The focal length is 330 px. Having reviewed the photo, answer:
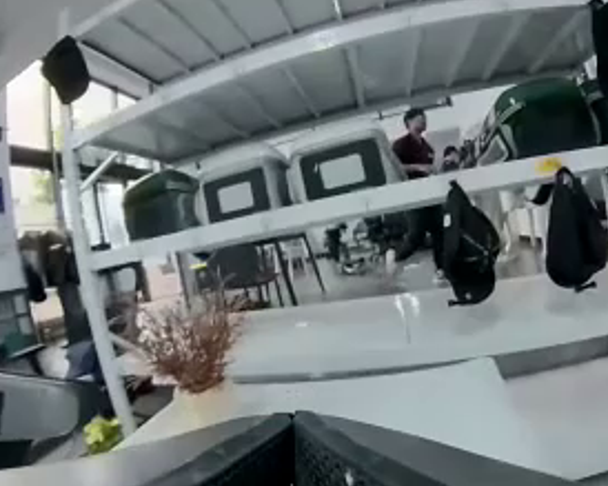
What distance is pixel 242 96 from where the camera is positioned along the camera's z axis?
104.2 centimetres

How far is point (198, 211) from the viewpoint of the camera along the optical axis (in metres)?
1.082

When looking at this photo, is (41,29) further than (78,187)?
Yes

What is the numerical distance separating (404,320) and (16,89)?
579.4 cm

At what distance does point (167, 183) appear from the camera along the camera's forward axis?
1.087 m

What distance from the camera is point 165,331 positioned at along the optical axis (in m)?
0.496

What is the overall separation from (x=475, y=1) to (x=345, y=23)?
78.7 cm

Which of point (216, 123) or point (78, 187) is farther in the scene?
point (216, 123)

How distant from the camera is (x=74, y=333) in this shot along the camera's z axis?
1.511 metres

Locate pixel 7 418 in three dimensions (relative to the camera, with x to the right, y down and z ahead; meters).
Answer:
(-0.131, 0.077, 0.107)

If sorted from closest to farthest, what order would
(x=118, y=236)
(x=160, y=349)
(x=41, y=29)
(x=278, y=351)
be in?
1. (x=160, y=349)
2. (x=278, y=351)
3. (x=41, y=29)
4. (x=118, y=236)

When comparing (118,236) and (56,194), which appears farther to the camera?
(118,236)

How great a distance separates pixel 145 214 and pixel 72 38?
696mm

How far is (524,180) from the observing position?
0.698 meters

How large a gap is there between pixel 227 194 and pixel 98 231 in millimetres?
5343

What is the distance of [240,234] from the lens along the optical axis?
2.824 ft

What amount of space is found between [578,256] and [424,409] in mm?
475

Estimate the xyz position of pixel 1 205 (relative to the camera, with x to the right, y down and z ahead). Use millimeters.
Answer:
(-3736, -500, 3260)

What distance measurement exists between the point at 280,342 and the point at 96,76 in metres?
6.102

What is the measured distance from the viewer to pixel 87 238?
101.6 cm

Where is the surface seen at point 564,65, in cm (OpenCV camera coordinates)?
(107.9, -73.8, 110.4)

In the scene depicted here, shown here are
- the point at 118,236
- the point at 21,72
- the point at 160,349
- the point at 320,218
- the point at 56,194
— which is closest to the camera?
the point at 160,349

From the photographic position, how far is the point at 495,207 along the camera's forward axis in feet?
11.916
